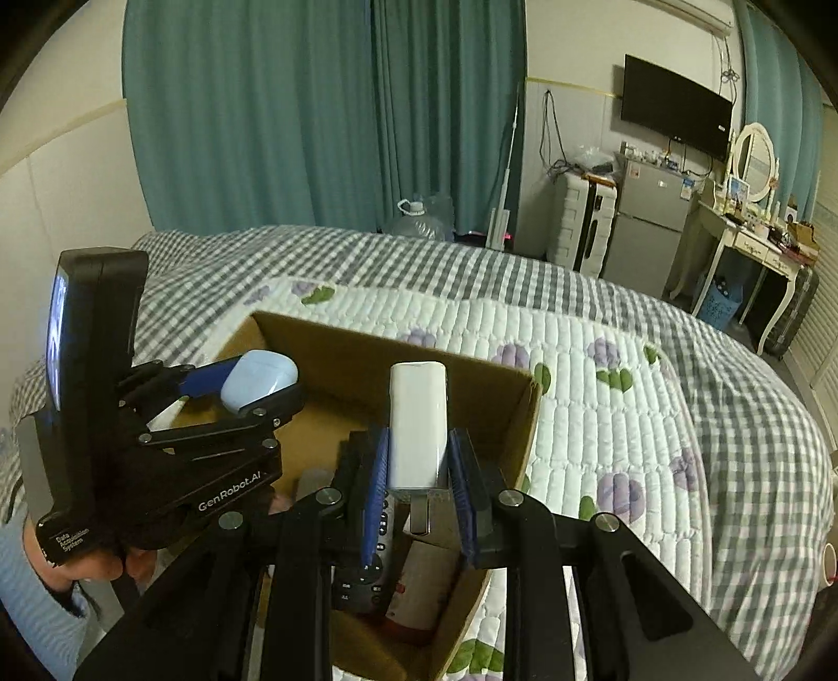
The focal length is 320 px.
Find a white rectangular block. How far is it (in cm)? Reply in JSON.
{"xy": [418, 425], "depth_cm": 11.9}
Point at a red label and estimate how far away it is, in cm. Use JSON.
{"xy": [425, 582], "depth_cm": 17.7}
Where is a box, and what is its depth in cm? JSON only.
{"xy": [398, 341], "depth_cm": 20.4}
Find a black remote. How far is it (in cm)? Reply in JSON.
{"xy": [362, 577], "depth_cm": 18.9}
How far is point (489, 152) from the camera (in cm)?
170.2
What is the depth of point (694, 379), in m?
0.261
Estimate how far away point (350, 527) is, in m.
0.068
